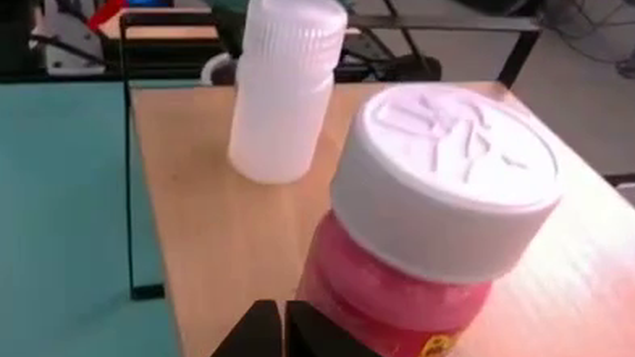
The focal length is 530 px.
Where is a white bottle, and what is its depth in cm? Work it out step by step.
Pixel: (283, 86)
Edges: (237, 77), (330, 94)
Size in the image = √((330 − 237)² + (94 − 77)²) = 95 px
Actual size ≈ 3.2 cm
Distance = focal length × actual size / size in the image = 530 × 3.2 / 95 = 17.9 cm
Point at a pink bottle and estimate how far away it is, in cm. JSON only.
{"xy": [424, 241], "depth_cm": 9.8}
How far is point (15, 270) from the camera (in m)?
0.334
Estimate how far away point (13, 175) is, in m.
0.392
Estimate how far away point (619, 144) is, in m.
2.067
